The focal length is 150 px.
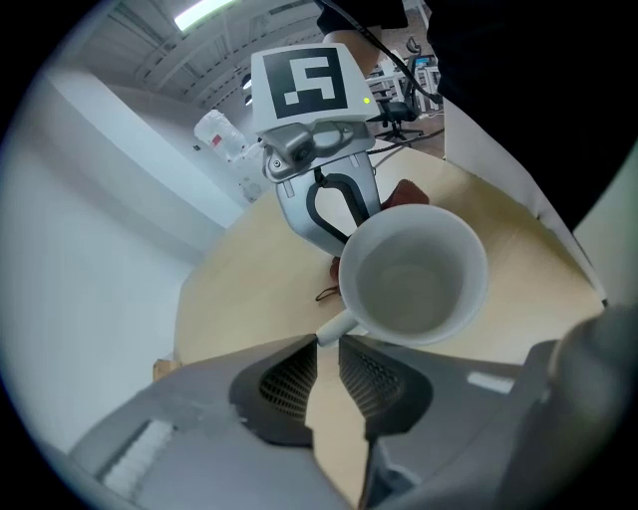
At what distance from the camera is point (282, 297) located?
0.243 metres

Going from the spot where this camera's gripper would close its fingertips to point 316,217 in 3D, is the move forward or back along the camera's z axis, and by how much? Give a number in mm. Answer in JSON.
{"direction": "forward", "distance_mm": 24}

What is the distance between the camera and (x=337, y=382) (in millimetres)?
146

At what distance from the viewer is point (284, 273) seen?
10.43 inches

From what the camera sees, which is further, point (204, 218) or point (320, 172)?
point (204, 218)

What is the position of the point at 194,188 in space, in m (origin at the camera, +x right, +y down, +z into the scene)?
(-0.786, -0.421, 0.726)

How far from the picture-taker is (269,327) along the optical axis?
0.228m

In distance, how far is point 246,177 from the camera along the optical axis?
3.700ft

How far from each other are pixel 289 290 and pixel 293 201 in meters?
0.159

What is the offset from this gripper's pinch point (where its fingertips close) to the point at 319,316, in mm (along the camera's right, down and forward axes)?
(-11, 28, 87)

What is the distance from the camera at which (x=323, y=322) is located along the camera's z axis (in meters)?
0.190

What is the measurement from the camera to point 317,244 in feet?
0.467

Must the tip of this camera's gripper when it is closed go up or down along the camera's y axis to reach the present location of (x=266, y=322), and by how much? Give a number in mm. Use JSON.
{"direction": "down", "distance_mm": 59}

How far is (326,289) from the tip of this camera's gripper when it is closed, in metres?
0.101

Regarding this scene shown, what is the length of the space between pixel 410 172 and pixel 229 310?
0.464 m

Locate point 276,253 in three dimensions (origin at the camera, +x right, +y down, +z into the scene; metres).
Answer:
(-0.092, -0.006, 0.302)

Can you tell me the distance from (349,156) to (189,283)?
760mm

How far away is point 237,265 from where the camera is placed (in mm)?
364

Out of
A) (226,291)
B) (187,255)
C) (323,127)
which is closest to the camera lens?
(323,127)

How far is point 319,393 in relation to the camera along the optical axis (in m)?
0.147

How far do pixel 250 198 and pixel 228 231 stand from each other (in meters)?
0.961

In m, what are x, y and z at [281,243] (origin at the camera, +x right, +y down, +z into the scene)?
(-0.084, -0.027, 0.309)

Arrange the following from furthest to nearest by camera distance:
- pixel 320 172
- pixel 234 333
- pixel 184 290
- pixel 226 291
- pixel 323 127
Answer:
pixel 184 290 > pixel 226 291 > pixel 234 333 > pixel 320 172 > pixel 323 127

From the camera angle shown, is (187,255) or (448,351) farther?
(187,255)

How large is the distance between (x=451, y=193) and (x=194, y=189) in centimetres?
116.6

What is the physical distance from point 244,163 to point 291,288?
1260 mm

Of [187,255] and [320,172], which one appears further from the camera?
[187,255]
